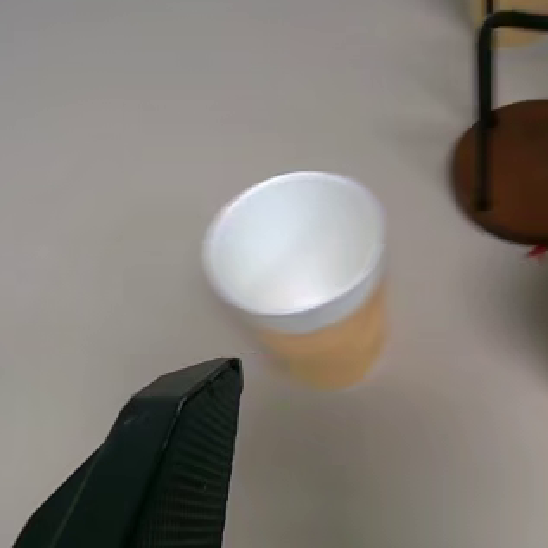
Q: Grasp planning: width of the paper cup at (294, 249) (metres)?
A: Around 0.07 metres across.
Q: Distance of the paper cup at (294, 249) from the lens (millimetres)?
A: Depth: 306 millimetres.
